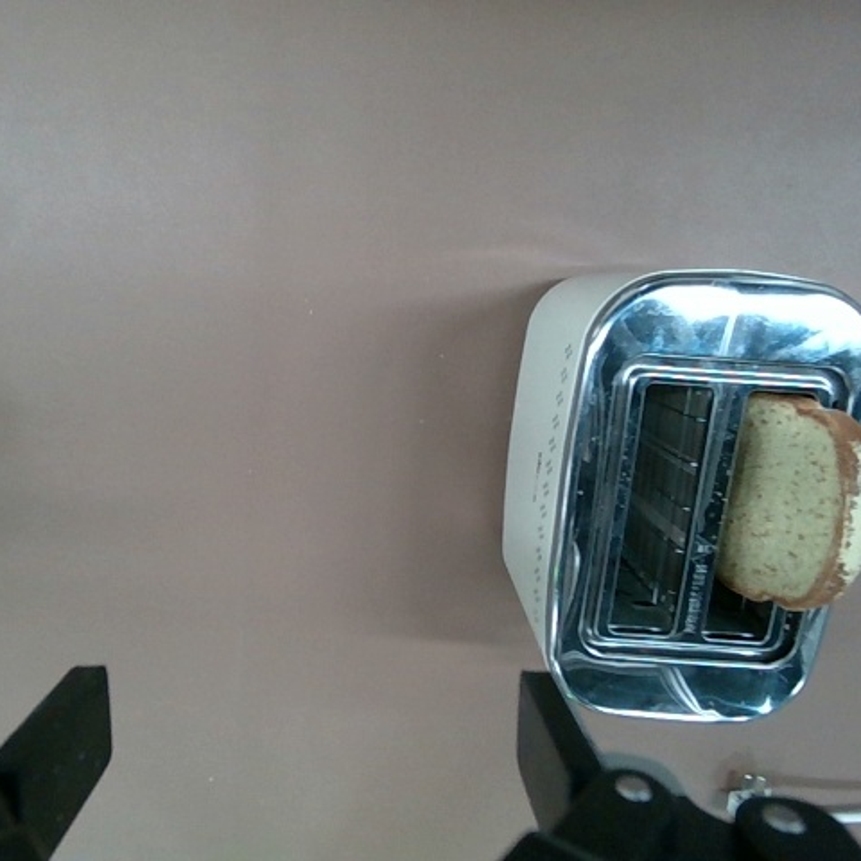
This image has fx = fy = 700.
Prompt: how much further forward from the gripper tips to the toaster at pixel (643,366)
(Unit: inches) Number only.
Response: 7.6

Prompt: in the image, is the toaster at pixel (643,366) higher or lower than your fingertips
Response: higher

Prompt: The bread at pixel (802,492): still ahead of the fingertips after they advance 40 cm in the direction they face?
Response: nope

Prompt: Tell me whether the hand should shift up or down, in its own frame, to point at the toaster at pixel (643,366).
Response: up

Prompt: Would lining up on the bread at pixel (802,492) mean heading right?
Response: yep

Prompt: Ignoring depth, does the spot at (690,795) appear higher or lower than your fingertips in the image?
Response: lower

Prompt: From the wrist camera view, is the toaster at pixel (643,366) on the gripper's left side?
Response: nope

